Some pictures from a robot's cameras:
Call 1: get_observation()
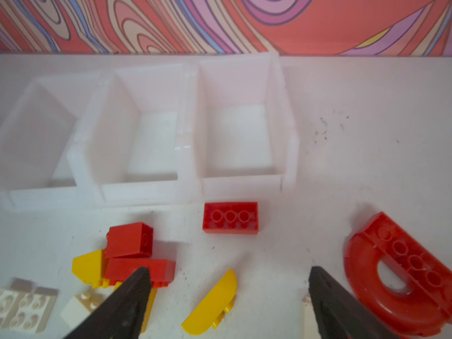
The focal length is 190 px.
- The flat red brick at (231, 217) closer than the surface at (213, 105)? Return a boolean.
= True
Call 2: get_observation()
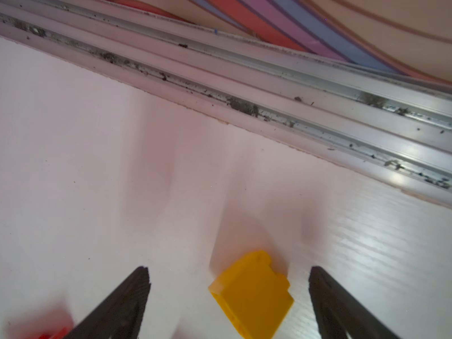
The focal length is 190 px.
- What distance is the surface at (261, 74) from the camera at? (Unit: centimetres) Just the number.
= 16.0
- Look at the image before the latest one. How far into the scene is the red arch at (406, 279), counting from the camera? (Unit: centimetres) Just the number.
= 18.7
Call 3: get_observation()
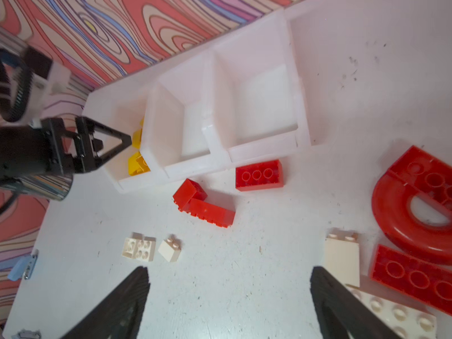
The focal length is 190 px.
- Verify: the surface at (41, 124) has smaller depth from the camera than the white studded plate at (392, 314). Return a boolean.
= False
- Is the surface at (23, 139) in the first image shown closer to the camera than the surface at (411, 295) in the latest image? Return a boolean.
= False
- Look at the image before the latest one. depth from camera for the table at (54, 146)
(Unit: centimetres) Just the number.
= 16.6
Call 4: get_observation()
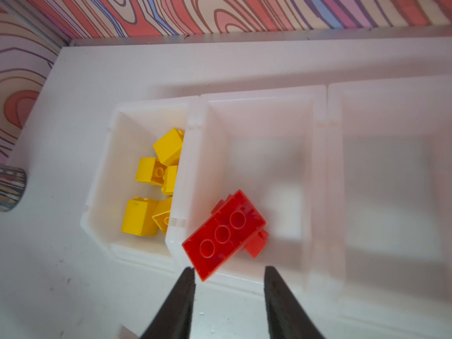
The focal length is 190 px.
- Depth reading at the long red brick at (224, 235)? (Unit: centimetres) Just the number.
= 15.0
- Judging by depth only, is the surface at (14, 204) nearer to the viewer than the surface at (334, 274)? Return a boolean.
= False
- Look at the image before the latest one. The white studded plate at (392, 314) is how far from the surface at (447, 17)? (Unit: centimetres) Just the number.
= 32.3
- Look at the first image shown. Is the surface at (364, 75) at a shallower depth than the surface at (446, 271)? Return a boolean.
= False
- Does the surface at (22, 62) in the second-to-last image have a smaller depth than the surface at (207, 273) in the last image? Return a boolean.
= False
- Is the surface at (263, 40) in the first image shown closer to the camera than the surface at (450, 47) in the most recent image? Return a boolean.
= False
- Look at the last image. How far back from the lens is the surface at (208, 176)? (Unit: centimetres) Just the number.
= 20.2
